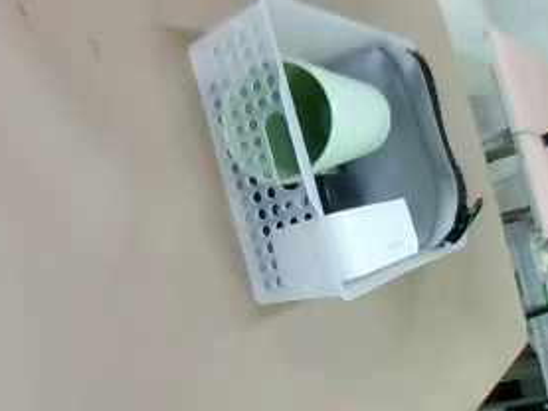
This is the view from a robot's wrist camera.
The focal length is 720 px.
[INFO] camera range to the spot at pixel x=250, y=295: 0.496 m
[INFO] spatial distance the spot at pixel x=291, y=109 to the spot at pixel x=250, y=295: 0.133 m
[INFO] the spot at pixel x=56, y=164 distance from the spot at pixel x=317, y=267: 0.184 m
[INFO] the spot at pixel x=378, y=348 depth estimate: 0.635 m
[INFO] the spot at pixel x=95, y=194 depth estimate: 0.398 m
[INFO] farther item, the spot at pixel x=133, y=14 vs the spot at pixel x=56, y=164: The spot at pixel x=133, y=14
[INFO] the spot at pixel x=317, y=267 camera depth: 0.469 m
